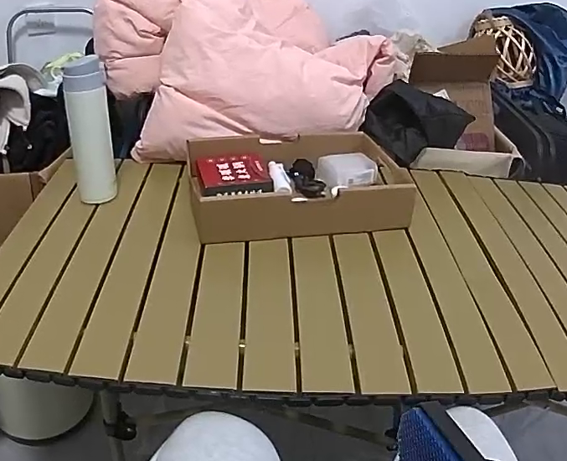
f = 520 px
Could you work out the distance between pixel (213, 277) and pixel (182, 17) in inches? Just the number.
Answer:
19.4
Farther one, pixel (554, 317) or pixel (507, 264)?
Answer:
pixel (507, 264)
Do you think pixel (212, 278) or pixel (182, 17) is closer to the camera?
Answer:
pixel (212, 278)
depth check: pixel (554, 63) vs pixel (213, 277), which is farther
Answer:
pixel (554, 63)
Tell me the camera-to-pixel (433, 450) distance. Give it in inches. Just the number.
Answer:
3.8
